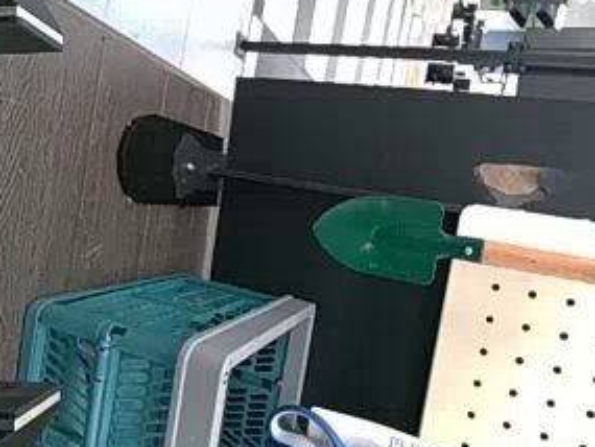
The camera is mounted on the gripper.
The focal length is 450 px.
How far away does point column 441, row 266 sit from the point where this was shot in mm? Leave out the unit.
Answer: 450
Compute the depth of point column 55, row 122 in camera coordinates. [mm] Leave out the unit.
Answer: 305
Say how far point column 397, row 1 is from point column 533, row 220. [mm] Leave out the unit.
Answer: 3541
